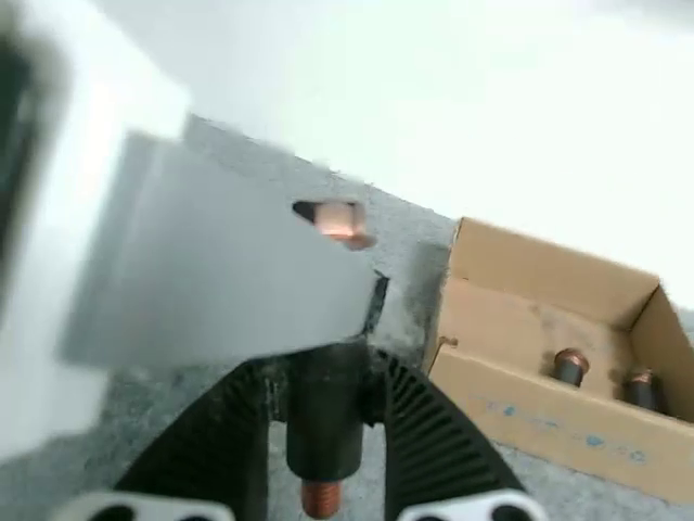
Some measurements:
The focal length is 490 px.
Q1. depth of the point at [203, 371]
Answer in cm. Round it.
A1. 26 cm

Q2. Along the viewing direction, how far away is the black sleeve at [323, 418]? Answer in cm. Round it.
A2. 11 cm

Q3. Estimate depth: the point at [656, 23]. Answer in cm. Round it.
A3. 37 cm

Q4. How far does the point at [614, 50] lie from the point of view of this shot? Answer in cm. Round it.
A4. 39 cm

Q5. How far is the point at [629, 66] located from the black sleeve at [323, 418]? Answer in cm. Round it.
A5. 40 cm

Q6. Need depth of the point at [629, 66] from the camera. Answer in cm. Round it.
A6. 39 cm

Q7. How far off is the point at [420, 307] from whoever took this picture? Answer in cm. Round it.
A7. 36 cm

